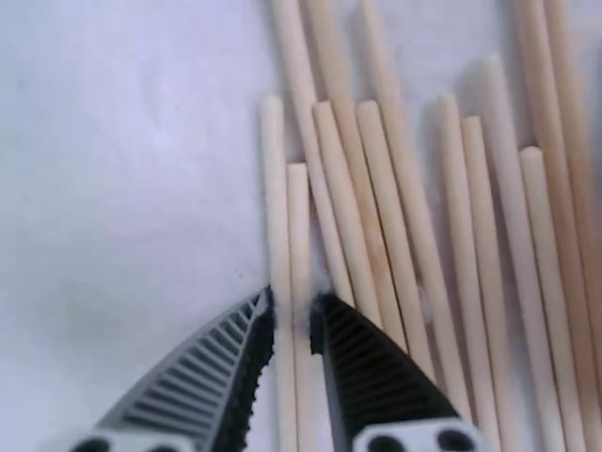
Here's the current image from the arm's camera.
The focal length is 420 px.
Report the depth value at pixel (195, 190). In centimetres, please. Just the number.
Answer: 11.3
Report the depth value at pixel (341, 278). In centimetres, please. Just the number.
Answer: 11.7
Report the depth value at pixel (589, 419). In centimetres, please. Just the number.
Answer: 12.7
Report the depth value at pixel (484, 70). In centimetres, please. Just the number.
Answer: 10.2
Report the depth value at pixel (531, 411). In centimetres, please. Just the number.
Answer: 13.0
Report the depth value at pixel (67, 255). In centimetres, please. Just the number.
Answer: 12.0
